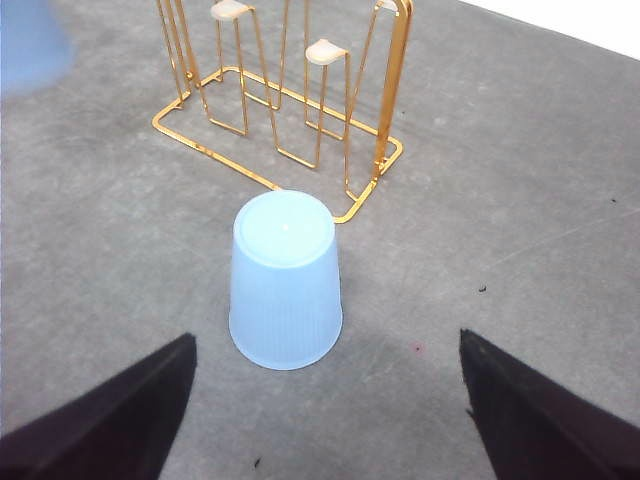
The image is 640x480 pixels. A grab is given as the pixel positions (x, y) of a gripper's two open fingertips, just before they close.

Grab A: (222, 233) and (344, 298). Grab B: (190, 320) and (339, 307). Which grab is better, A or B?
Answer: A

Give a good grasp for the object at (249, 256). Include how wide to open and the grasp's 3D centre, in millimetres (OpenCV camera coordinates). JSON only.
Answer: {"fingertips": [[214, 271], [353, 268]], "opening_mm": 82, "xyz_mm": [-26, 18, 267]}

